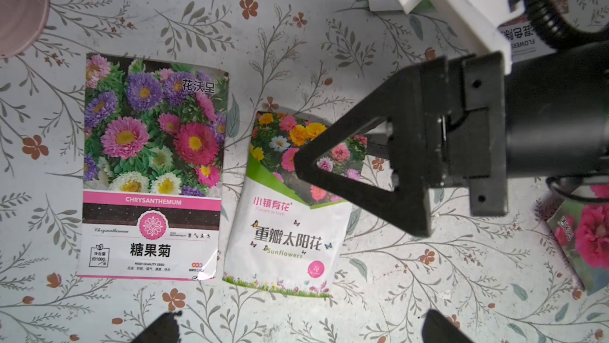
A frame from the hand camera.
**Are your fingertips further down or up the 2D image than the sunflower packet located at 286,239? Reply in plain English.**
The fingertips are further down in the 2D image.

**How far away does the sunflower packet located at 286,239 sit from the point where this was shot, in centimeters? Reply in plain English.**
The sunflower packet located at 286,239 sits about 23.1 cm away.

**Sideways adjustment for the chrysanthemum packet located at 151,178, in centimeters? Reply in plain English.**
12.5 cm left.

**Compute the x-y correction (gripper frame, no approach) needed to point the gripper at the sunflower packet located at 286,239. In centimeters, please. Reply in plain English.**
The in-plane displacement from the gripper axis to the sunflower packet located at 286,239 amounts to 0.8 cm left and 5.9 cm down.

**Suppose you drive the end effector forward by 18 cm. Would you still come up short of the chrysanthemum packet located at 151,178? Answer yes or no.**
no

